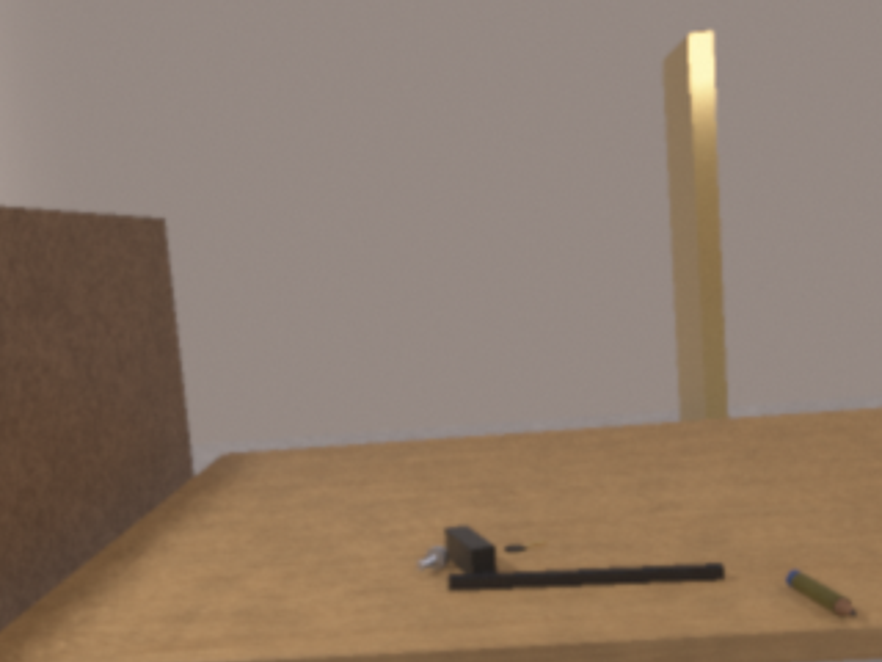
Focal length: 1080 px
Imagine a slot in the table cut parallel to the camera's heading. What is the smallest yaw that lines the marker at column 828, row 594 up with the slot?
about 9 deg
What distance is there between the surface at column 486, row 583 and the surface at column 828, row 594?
about 12.1 in
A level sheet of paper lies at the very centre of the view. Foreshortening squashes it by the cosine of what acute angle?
about 86 deg
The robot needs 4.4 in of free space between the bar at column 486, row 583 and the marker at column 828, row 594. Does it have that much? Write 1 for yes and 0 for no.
0
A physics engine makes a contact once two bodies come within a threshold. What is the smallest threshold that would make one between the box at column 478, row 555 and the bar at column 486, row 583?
about 0.5 in
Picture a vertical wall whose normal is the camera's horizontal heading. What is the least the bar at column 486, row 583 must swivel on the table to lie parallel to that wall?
about 6 deg
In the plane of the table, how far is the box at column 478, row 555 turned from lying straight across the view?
about 73 deg
